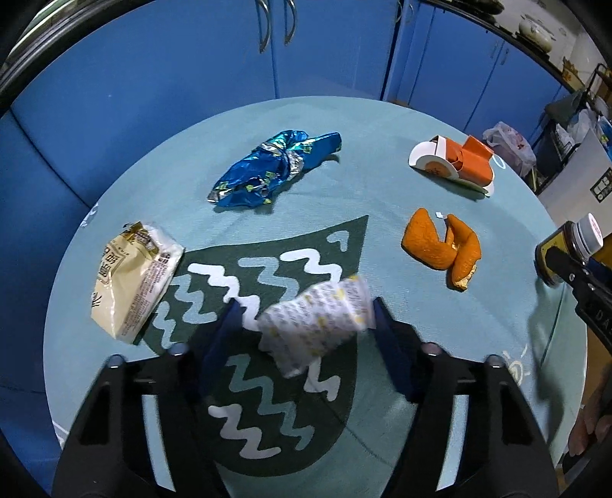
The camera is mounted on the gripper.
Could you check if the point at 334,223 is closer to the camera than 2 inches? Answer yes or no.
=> no
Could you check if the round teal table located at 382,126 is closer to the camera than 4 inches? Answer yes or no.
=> no
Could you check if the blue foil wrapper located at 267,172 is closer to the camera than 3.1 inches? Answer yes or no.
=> no
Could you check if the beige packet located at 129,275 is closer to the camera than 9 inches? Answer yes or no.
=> yes
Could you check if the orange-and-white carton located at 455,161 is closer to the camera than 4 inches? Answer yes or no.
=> no
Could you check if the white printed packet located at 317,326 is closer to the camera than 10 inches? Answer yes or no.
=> yes
